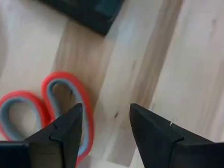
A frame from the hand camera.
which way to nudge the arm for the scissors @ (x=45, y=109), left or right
left

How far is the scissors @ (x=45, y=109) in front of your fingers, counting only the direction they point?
approximately 0.8 centimeters

